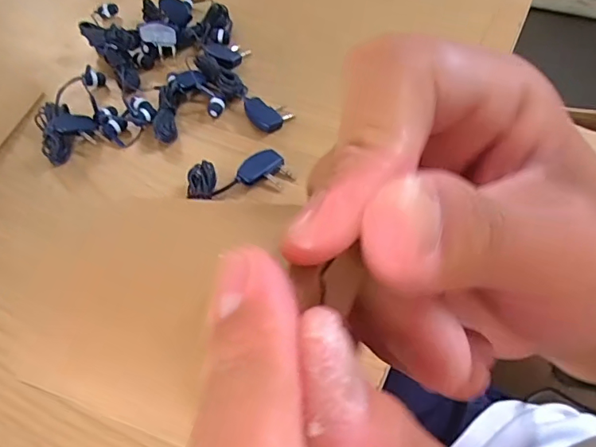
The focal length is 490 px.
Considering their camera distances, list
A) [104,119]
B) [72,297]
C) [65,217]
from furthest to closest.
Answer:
[104,119]
[65,217]
[72,297]

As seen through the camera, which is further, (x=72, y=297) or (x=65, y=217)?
(x=65, y=217)

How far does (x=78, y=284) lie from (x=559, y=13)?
196.6 centimetres

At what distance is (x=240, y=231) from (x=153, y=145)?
10.8cm

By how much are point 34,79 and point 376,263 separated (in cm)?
45.2

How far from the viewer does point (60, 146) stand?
362 mm

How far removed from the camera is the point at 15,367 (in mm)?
275

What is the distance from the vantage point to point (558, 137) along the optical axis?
4.67 inches

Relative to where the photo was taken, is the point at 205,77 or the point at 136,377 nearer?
the point at 136,377

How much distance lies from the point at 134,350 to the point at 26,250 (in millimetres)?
108

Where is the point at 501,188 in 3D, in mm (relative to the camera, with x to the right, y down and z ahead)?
(46, -8, 113)

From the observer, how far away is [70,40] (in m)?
0.47

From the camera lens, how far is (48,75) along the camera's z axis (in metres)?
0.44

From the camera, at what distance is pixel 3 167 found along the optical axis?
1.193ft

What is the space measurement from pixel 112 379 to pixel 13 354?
5.9 cm

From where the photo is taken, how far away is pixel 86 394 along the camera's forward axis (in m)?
0.27

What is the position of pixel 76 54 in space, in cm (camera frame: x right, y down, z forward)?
(-20.0, -15.3, 44.7)

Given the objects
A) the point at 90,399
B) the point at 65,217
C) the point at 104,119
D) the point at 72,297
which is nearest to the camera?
the point at 90,399

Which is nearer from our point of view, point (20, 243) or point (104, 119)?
point (20, 243)

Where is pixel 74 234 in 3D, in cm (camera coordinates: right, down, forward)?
(-15.1, 0.7, 33.2)

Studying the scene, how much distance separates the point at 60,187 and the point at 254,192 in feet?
0.46

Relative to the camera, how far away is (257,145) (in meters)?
0.37

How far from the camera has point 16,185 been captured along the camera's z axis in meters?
0.35
